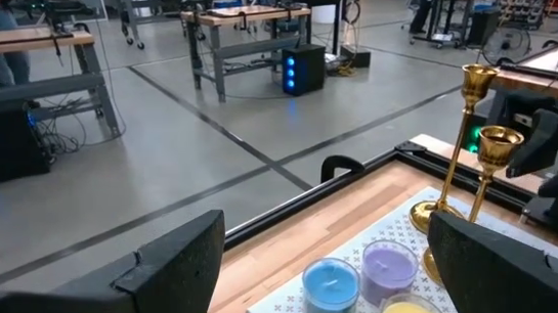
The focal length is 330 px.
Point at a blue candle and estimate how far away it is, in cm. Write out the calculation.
Location: (330, 277)
Endpoints: (304, 297), (357, 294)
Span in the image = √((357 - 304)² + (297 - 294)²) = 53 px
Actual span ≈ 4.6 cm
Distance from the camera = focal length × actual span / span in the image = 330 × 4.6 / 53 = 28.6 cm
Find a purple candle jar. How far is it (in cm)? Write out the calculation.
Location: (389, 267)
Endpoints: (361, 271), (415, 276)
Span in the image = √((415 - 361)² + (276 - 271)²) = 54 px
Actual span ≈ 4.8 cm
Distance from the camera = focal length × actual span / span in the image = 330 × 4.8 / 54 = 29.3 cm
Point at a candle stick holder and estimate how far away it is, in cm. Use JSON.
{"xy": [480, 75], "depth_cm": 32.2}
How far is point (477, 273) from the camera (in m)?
0.080
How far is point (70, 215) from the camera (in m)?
1.985
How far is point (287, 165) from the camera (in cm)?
251.6
